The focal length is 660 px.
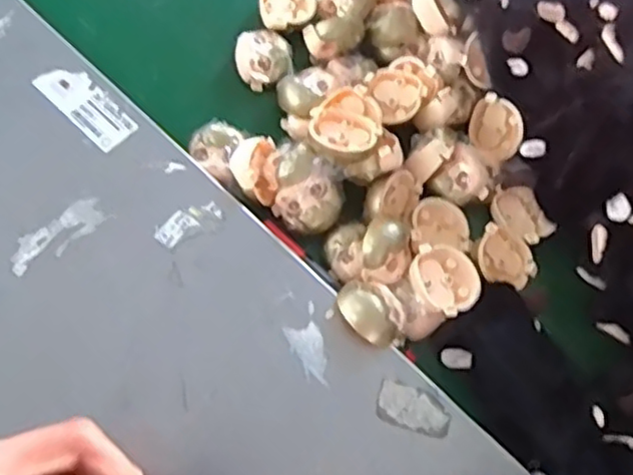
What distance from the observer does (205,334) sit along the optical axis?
1.405ft

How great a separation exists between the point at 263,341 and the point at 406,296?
109mm

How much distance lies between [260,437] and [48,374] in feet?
0.45

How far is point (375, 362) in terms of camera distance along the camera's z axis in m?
0.44

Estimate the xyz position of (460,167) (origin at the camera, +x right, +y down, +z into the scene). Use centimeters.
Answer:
(10.9, -5.3, 49.9)

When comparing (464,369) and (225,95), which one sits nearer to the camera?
(464,369)

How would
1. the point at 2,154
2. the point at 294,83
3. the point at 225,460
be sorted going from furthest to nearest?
the point at 294,83 → the point at 2,154 → the point at 225,460

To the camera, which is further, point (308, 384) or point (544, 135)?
point (544, 135)

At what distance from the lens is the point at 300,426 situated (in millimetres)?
423

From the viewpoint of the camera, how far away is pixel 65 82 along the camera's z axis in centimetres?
47.6

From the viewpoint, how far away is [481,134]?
1.768 ft

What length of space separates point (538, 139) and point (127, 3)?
13.77 inches

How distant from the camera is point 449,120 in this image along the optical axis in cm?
51.8

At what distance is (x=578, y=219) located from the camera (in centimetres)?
48.6

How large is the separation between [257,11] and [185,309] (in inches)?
10.31

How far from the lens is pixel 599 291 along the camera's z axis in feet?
1.64

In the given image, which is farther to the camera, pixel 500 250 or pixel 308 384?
pixel 500 250

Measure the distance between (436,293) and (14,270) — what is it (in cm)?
27.9

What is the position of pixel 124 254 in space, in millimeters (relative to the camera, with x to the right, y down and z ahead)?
(-128, 11, 442)

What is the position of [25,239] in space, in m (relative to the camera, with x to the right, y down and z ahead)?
(-0.191, 0.001, 0.433)

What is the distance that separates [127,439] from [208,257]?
123 millimetres

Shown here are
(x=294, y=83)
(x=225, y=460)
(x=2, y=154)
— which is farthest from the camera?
(x=294, y=83)

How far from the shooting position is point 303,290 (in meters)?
0.45
